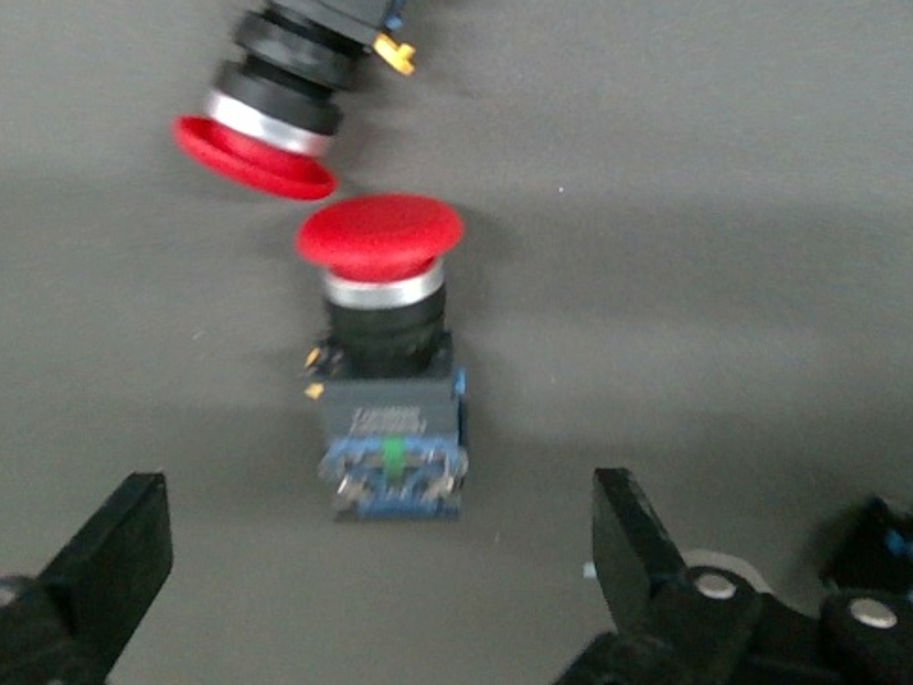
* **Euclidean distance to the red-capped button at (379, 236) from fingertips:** 64 millimetres.
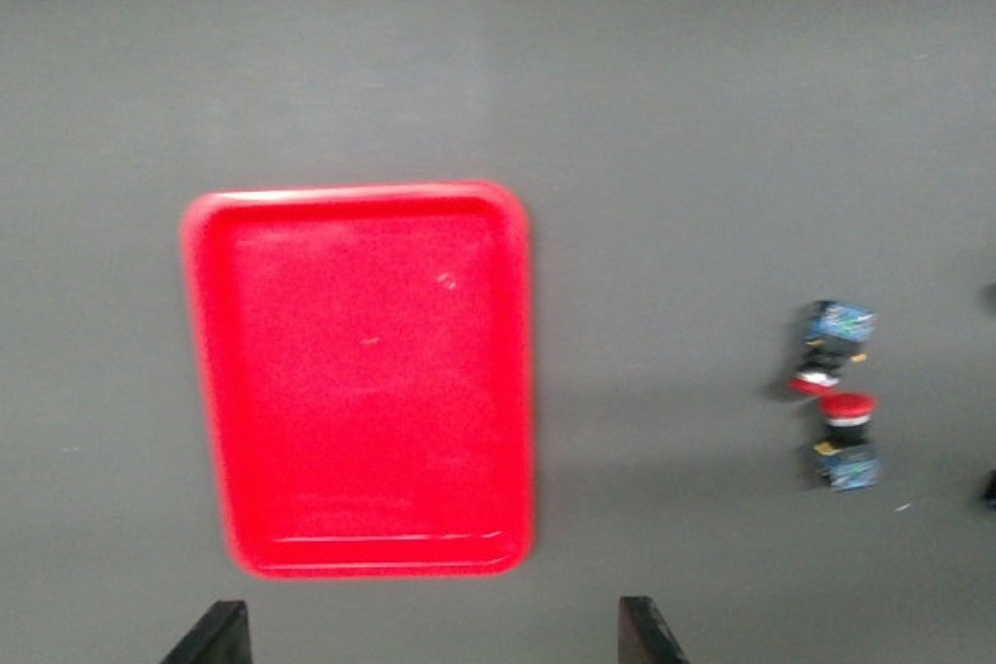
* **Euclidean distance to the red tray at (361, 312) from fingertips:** 405 millimetres.
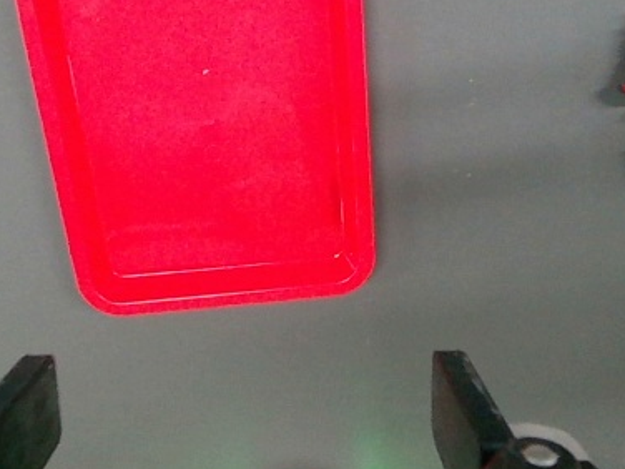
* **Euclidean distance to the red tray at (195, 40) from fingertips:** 406 millimetres.
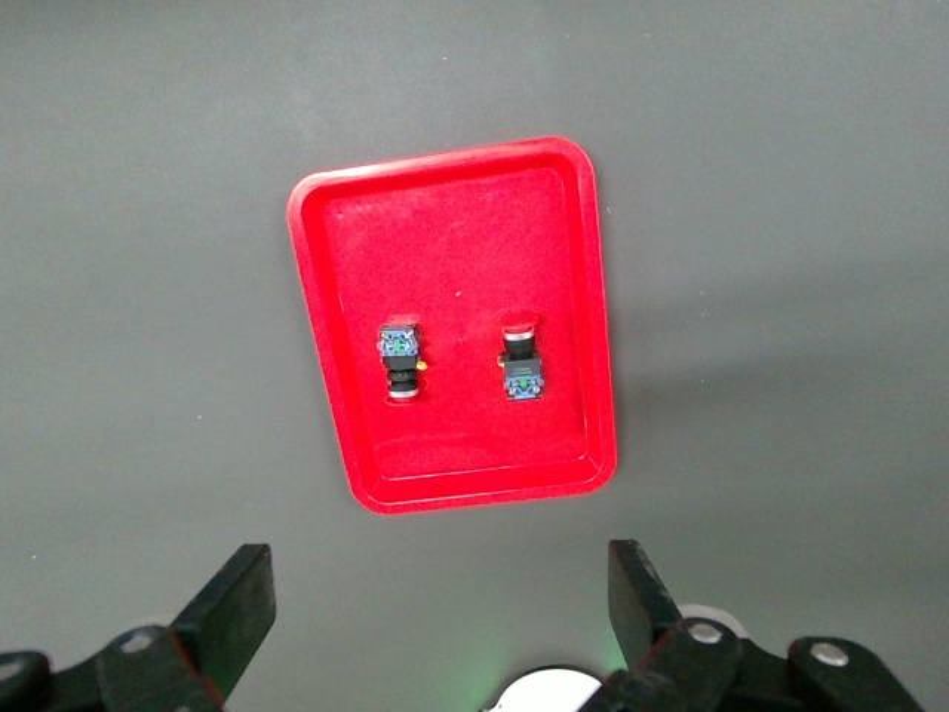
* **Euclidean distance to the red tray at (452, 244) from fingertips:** 402 millimetres.
